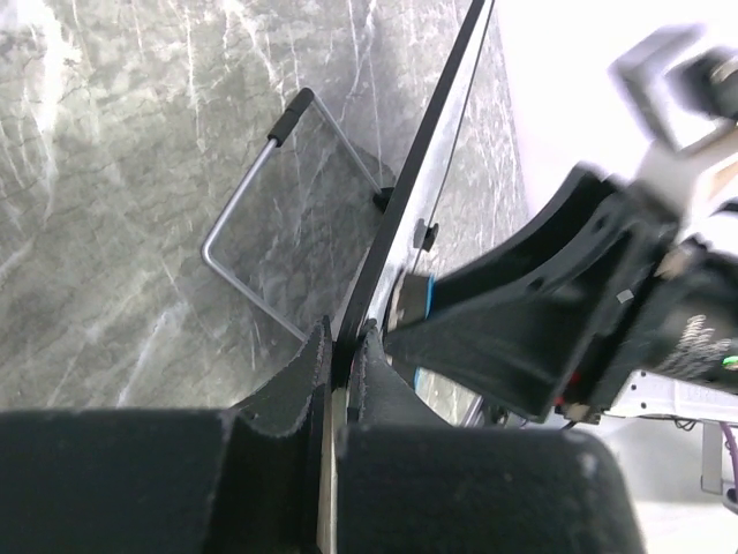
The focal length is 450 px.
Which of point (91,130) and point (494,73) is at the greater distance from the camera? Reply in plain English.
Looks like point (494,73).

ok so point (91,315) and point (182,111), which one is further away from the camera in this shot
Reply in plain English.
Point (182,111) is farther.

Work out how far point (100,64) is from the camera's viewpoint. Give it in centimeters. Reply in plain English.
Depth: 20.7 cm.

